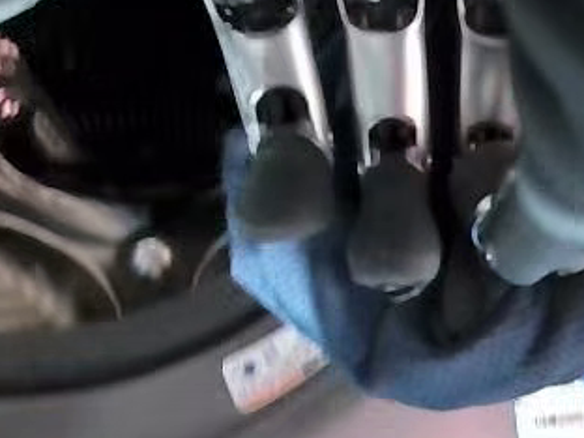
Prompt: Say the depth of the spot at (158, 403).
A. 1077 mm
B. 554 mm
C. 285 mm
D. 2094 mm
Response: C.

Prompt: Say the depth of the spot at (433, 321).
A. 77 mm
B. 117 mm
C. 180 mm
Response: B.

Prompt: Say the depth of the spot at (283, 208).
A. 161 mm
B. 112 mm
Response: B.

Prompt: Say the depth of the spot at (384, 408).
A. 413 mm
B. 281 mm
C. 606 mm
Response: B.

